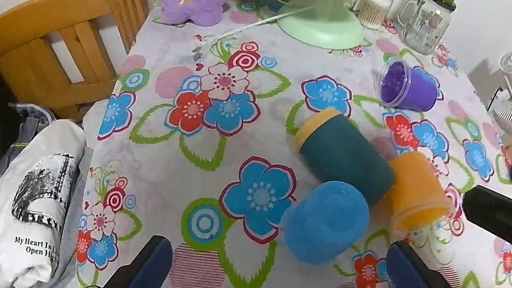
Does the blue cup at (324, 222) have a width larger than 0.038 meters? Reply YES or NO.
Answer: YES.
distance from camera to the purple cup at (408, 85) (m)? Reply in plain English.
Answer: The distance between the camera and the purple cup at (408, 85) comes out to 0.312 meters.
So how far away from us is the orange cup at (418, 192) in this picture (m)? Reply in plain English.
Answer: From where the picture was taken, the orange cup at (418, 192) is about 0.233 meters away.
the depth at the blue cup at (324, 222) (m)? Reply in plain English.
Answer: The range from the camera to the blue cup at (324, 222) is 0.190 meters.
